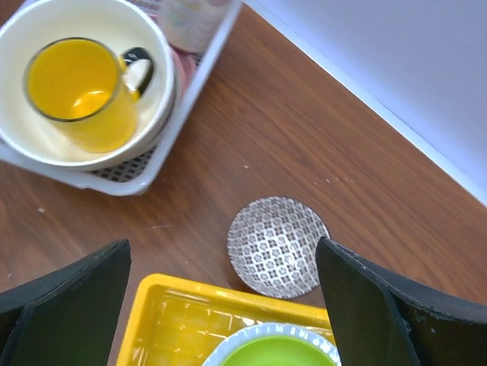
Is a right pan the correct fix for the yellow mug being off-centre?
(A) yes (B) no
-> B
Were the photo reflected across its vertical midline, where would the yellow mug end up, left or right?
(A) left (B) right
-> B
